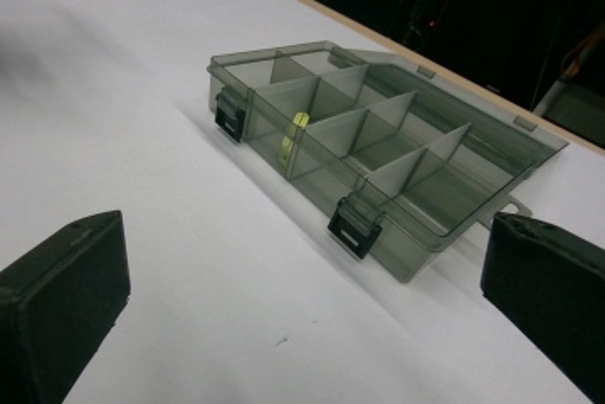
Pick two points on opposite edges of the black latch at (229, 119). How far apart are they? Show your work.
Actual size ≈ 3.0 cm
Endpoints: (228, 136), (232, 94)
Size in pixels = √((232 − 228)² + (136 − 94)²) = 42 px
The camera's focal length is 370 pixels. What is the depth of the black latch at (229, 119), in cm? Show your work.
Depth = focal length × actual size ÷ size in pixels = 370 × 3.0 ÷ 42 = 26.4 cm
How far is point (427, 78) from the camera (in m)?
0.41
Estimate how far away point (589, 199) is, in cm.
29.9
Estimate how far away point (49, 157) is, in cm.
21.7
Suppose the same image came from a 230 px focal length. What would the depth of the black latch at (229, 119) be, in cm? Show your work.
Depth = focal length × actual size ÷ size in pixels = 230 × 3.0 ÷ 42 = 16.4 cm
